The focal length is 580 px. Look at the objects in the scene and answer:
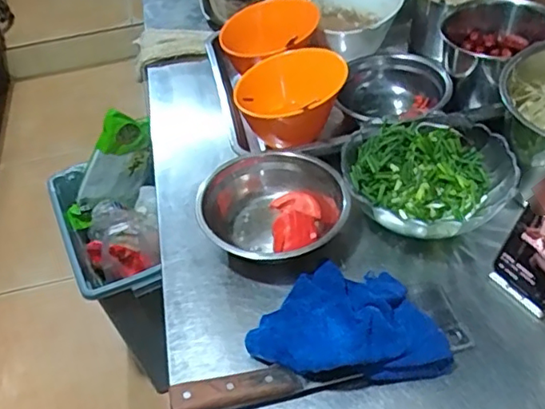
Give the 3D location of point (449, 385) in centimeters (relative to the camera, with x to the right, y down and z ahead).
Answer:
(16.6, 17.0, 54.4)

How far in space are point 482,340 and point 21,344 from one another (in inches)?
50.12

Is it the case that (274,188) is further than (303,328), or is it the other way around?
(274,188)

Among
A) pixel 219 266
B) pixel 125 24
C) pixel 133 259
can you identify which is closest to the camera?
pixel 219 266

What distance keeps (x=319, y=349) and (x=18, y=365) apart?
3.951ft

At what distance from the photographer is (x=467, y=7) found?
83.8 centimetres

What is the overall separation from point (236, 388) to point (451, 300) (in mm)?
249

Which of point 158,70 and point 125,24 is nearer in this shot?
point 158,70

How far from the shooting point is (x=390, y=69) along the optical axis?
0.834m

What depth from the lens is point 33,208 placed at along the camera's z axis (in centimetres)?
190.0

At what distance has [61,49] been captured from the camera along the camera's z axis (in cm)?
250.2

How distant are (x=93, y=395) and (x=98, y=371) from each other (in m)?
0.062

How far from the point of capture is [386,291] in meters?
0.590

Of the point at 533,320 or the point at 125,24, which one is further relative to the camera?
the point at 125,24

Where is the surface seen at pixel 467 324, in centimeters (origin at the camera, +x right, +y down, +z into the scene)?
(20.1, 12.4, 59.8)

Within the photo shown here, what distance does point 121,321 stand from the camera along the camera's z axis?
148.1 centimetres

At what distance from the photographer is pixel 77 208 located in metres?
1.272

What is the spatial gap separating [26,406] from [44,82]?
138.1 cm

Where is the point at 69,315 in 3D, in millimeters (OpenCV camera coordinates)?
(-528, 287, 1507)

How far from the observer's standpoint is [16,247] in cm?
188.2

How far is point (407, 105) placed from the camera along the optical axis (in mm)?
867

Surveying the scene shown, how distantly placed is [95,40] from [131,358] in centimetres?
151.8

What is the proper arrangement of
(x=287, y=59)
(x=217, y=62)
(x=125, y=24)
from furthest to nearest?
(x=125, y=24) → (x=217, y=62) → (x=287, y=59)
